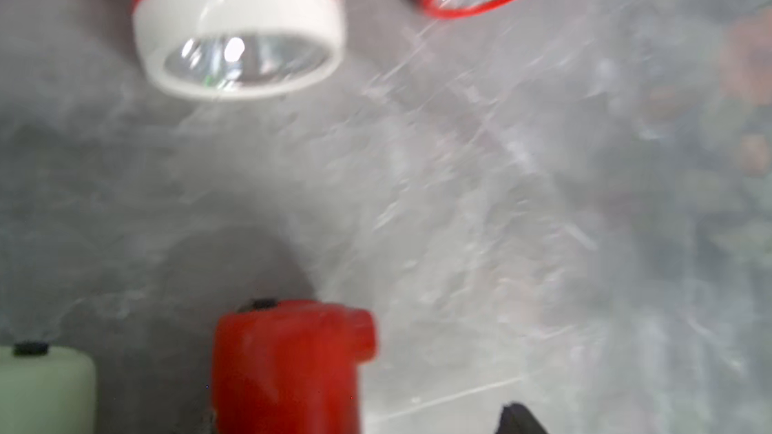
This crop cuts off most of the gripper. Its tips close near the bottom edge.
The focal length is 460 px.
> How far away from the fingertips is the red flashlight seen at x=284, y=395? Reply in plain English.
Distance from the fingertips to the red flashlight seen at x=284, y=395: 1.9 cm.
